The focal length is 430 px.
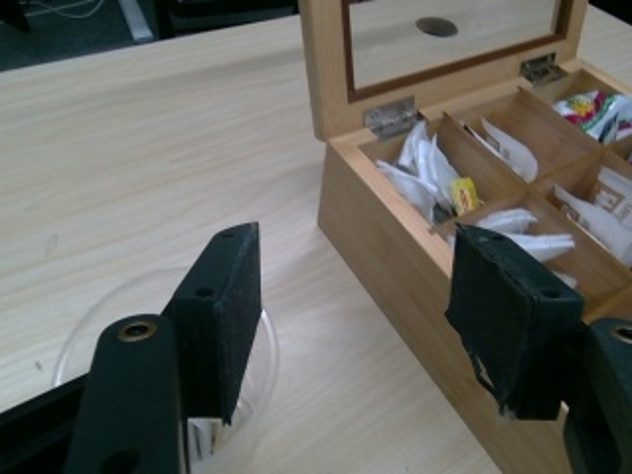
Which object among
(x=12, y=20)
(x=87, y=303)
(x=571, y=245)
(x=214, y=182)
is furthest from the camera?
(x=12, y=20)

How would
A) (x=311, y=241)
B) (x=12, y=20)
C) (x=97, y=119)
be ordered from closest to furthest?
(x=311, y=241), (x=97, y=119), (x=12, y=20)

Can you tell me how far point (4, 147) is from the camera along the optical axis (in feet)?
1.085

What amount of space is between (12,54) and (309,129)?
1678mm

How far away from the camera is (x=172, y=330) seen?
0.070m

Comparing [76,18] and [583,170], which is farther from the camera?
[76,18]

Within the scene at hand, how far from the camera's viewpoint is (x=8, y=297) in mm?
253

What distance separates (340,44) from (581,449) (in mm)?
209

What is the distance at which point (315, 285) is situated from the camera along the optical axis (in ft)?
0.886

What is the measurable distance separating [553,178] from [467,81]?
85 millimetres

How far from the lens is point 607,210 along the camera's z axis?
25.1cm

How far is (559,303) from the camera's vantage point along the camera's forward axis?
7.1cm

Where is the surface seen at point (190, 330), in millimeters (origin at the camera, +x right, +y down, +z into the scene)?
(-21, 16, 73)

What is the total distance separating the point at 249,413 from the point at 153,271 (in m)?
0.109

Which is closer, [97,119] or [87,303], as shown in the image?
[87,303]

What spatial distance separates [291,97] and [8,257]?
25.2cm

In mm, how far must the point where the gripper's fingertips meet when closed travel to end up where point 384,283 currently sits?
135

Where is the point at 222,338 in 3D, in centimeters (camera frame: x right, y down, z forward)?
(-1.6, 1.7, 7.3)

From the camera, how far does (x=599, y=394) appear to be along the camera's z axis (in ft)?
0.203

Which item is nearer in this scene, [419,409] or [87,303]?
[419,409]

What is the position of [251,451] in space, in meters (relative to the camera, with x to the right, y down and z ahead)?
(-0.031, 0.105, 0.209)

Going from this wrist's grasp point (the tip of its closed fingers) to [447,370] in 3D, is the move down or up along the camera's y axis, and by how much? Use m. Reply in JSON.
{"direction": "down", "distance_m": 0.061}

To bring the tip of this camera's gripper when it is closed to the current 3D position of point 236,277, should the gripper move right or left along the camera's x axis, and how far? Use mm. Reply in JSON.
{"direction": "left", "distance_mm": 26}

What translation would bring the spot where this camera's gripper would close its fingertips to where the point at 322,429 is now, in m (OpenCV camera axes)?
(-0.008, 0.090, 0.104)

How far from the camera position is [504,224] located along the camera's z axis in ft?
0.729

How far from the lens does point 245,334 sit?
0.296ft

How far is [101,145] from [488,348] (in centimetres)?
33.8
